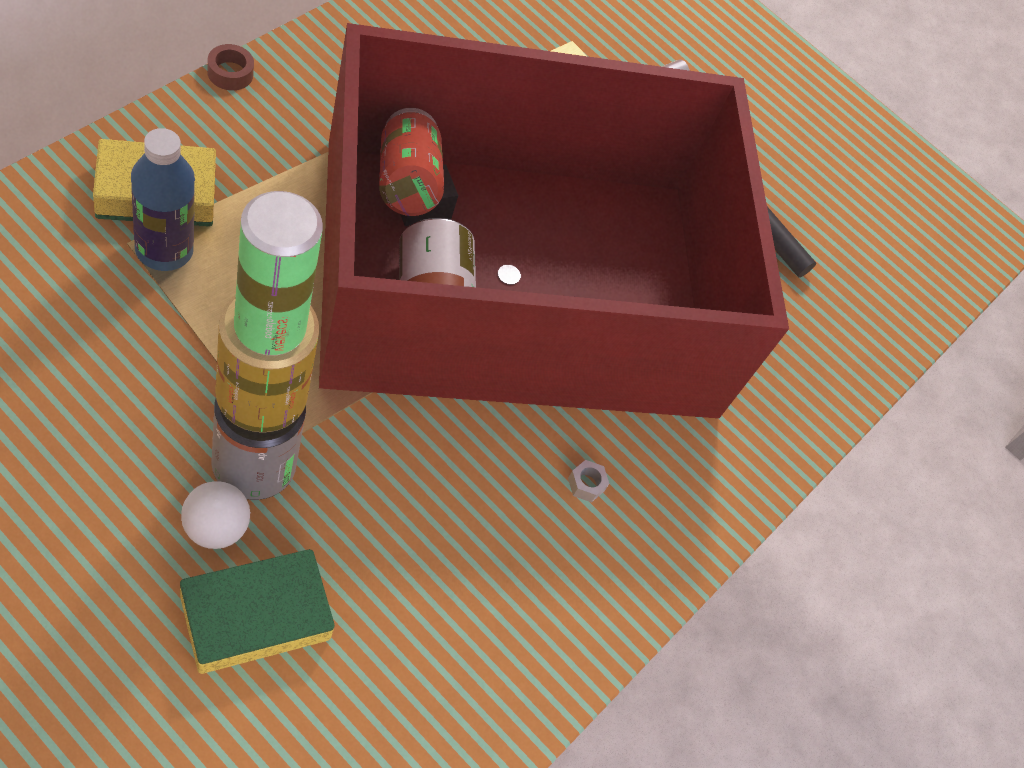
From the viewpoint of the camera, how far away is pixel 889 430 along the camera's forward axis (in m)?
2.175

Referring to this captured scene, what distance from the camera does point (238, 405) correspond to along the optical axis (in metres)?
0.968

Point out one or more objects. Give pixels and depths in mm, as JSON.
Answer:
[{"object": "can", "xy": [262, 378], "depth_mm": 924}, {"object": "jar", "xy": [411, 163], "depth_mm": 1140}]

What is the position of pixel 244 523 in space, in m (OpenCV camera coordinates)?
(-0.224, 0.117, 1.039)

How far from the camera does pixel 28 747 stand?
0.951m

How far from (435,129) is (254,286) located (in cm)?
44.1

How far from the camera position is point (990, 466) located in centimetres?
218.6

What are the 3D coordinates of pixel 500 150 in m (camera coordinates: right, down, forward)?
(-0.012, -0.247, 1.314)

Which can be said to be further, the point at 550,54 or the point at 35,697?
the point at 550,54

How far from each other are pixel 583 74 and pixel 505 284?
0.728ft

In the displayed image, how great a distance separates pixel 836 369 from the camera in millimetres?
1315

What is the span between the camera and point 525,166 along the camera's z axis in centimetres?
133.8

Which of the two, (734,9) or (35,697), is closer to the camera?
(35,697)

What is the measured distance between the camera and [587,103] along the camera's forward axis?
125.7 cm

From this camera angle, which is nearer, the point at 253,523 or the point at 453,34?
the point at 253,523

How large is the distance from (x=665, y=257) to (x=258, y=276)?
0.608 m

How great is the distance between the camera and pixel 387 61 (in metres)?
1.195

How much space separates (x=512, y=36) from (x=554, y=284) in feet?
1.159
